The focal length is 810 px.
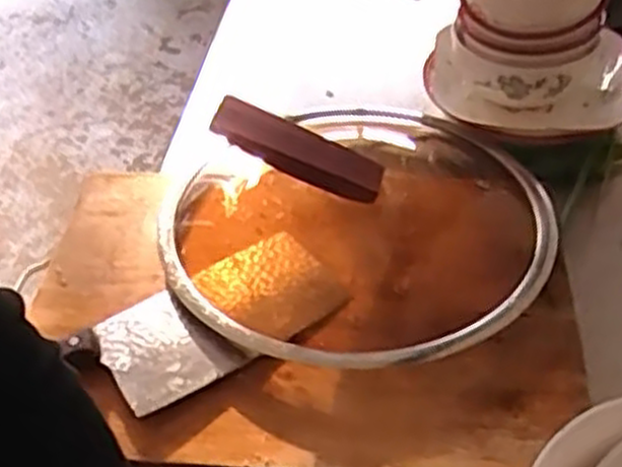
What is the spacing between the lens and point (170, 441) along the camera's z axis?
0.579 m

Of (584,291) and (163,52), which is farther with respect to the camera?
(163,52)

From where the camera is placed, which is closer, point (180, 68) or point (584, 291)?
point (584, 291)

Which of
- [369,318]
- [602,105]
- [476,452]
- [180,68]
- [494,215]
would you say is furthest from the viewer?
[180,68]

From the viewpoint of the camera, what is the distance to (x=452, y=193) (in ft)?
2.443

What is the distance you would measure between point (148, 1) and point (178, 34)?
244mm

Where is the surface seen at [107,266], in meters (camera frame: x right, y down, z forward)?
(-0.177, 0.029, 0.698)

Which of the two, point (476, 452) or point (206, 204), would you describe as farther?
point (206, 204)

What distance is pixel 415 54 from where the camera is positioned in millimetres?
1033

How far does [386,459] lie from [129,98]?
1.768 metres

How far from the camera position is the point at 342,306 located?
2.152ft

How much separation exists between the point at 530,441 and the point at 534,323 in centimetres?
10.6

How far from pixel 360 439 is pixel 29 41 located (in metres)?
2.136

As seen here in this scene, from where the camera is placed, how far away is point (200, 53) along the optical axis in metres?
2.265

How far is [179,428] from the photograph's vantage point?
586 mm

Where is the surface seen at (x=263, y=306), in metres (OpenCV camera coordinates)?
(-0.038, 0.058, 0.653)

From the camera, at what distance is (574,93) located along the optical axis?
83.3cm

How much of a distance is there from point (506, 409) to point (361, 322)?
12.8cm

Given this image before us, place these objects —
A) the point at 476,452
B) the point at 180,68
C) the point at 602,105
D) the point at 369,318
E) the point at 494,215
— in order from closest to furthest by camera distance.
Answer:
the point at 476,452 < the point at 369,318 < the point at 494,215 < the point at 602,105 < the point at 180,68

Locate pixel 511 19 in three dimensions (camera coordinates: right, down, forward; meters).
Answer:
(0.184, -0.196, 0.755)

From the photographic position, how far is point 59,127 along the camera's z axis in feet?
6.770

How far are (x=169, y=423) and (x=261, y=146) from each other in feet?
0.761

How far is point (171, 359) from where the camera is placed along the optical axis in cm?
61.8
